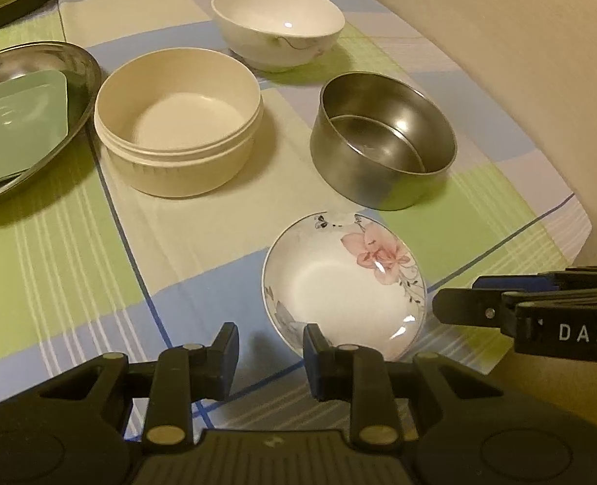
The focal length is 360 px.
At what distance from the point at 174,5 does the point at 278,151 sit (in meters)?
0.283

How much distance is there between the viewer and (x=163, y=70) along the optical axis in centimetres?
25.5

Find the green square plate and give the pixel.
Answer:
(2, 129)

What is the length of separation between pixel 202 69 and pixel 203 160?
107 millimetres

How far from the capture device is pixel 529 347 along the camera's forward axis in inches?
5.10

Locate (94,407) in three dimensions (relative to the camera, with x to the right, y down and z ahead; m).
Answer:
(-0.042, 0.035, 0.062)

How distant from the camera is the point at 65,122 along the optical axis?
246mm

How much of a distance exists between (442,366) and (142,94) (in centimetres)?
28.1

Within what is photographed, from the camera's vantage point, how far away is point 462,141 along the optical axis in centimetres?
34.7

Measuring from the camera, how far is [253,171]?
0.877 ft

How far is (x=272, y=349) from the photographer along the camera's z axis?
0.685 feet

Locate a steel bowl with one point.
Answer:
[383, 133]

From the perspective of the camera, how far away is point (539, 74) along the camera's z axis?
34.9 centimetres

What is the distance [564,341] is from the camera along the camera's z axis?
4.54 inches

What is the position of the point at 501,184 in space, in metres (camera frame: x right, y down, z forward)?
(0.210, -0.059, 0.330)

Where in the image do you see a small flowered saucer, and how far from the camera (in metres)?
(342, 282), 0.234 metres

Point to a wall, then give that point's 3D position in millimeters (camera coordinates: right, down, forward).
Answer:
[526,31], at (293, -263, 334)

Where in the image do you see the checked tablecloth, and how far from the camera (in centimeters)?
[14, 251], 19.5 centimeters

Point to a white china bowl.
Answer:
(277, 25)

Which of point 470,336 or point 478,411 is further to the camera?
point 470,336

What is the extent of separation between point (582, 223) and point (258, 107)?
398 mm

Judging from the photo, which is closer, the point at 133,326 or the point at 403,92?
the point at 133,326

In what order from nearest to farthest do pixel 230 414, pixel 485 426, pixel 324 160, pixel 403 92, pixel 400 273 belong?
pixel 485 426
pixel 230 414
pixel 400 273
pixel 324 160
pixel 403 92
